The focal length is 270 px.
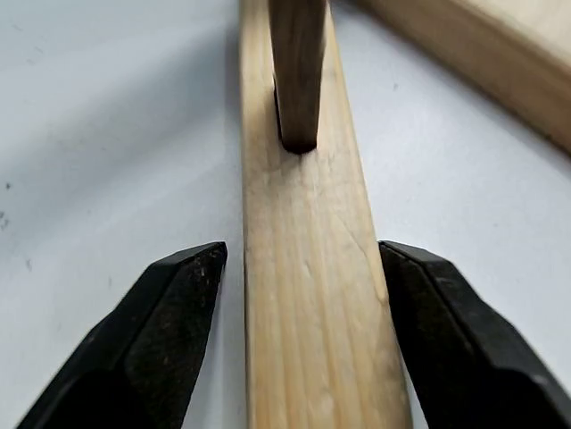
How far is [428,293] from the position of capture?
2.62 inches

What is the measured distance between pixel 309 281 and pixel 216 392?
0.048m

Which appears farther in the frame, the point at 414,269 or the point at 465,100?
the point at 465,100

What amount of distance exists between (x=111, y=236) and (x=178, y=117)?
0.202 ft

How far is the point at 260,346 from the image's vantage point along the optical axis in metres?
0.070

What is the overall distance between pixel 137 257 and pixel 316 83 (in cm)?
8.7

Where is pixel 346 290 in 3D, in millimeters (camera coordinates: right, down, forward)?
(15, 16, 74)

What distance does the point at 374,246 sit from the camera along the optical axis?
79mm

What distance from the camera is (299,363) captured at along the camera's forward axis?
2.66 inches

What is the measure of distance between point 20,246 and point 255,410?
11.0 centimetres

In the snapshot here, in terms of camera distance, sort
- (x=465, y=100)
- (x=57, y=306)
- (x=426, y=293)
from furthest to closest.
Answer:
(x=465, y=100)
(x=57, y=306)
(x=426, y=293)

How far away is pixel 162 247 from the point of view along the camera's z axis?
0.104m

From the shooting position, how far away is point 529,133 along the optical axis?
0.410 ft

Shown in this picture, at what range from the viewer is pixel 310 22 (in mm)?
51

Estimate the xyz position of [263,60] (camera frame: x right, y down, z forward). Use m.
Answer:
(-0.011, -0.065, 0.104)

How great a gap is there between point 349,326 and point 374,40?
0.486ft

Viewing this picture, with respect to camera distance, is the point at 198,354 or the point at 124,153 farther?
the point at 124,153

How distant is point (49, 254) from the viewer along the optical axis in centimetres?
10.2

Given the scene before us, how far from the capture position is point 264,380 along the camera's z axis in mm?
67

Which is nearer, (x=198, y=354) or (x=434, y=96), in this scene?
(x=198, y=354)

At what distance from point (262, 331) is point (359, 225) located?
0.041 meters

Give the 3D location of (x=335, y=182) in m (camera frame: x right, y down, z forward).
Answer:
(0.014, -0.015, 0.086)

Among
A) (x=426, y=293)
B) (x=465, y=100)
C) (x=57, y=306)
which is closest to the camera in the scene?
(x=426, y=293)
